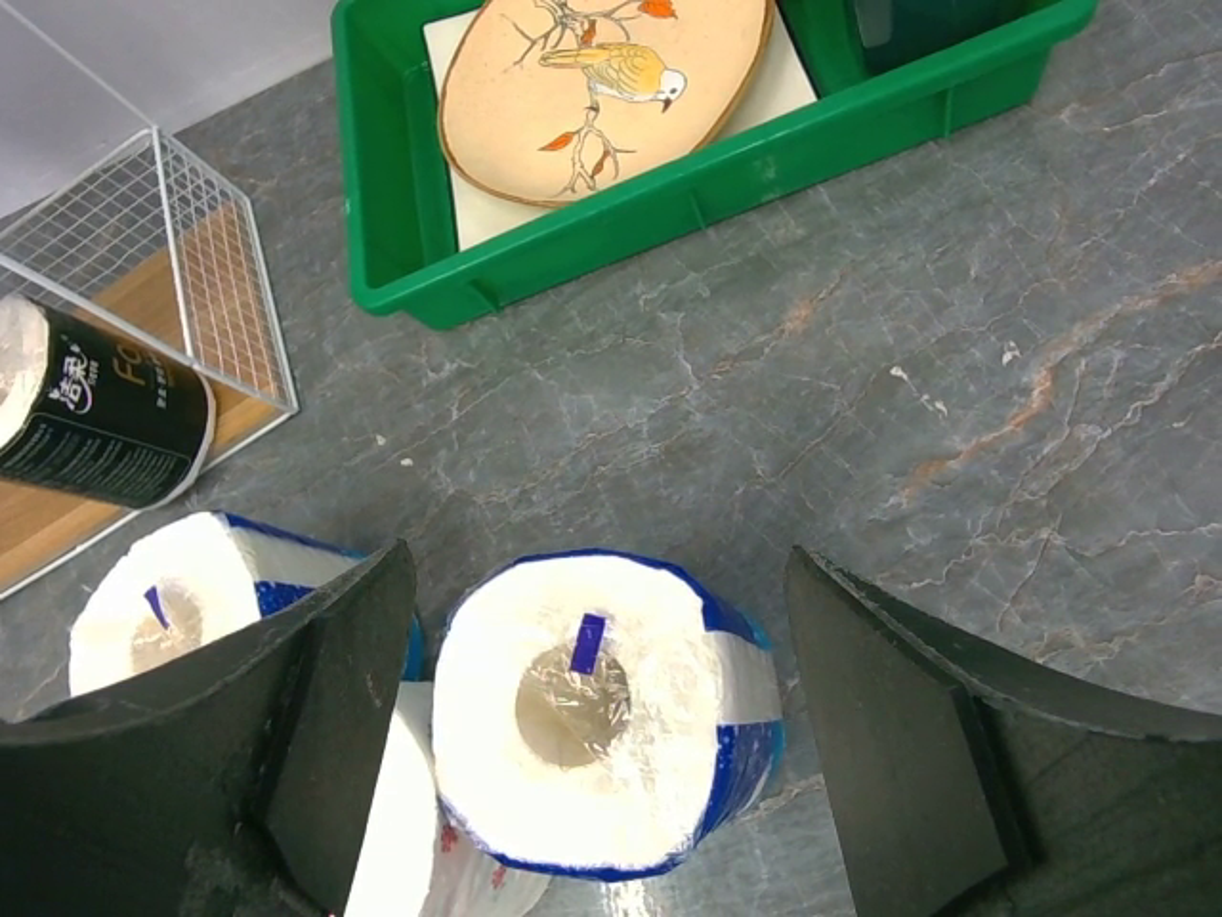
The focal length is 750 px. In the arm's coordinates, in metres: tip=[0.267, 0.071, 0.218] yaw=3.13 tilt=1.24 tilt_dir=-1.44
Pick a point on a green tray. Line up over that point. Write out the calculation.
Green tray: pixel (913, 94)
Going straight down, the gripper lands at: (713, 623)
Gap right in the image ≈ 0.090 m
Gap up in the image ≈ 0.229 m
Image right, in the arm's axes = (cos(yaw), sin(yaw)) = (cos(3.13), sin(3.13)) = (-1.000, 0.012)
Image up, in the arm's axes = (-sin(yaw), cos(yaw)) = (-0.012, -1.000)
Move = gap right × image right + gap up × image up = 0.090 × (-1.000, 0.012) + 0.229 × (-0.012, -1.000) = (-0.093, -0.228) m
Goal = tip + move = (0.267, 0.071) + (-0.093, -0.228) = (0.174, -0.157) m
Length of the move = √((-0.093)² + (-0.228)²) = 0.246 m
Lined up to begin with (within 0.02 m)? 0.246 ≥ 0.02, so no
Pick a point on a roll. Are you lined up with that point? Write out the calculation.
Roll: pixel (608, 726)
Going straight down, the gripper lands at: (713, 623)
Gap right in the image ≈ -0.035 m
Gap up in the image ≈ -0.030 m
Image right, in the arm's axes = (cos(yaw), sin(yaw)) = (cos(3.13), sin(3.13)) = (-1.000, 0.012)
Image up, in the arm's axes = (-sin(yaw), cos(yaw)) = (-0.012, -1.000)
Move = gap right × image right + gap up × image up = -0.035 × (-1.000, 0.012) + (-0.030) × (-0.012, -1.000) = (0.035, 0.030) m
Goal = tip + move = (0.267, 0.071) + (0.035, 0.030) = (0.302, 0.101) m
Length of the move = √(0.035² + 0.030²) = 0.046 m
Lined up (within 0.02 m)? 0.046 ≥ 0.02, so no
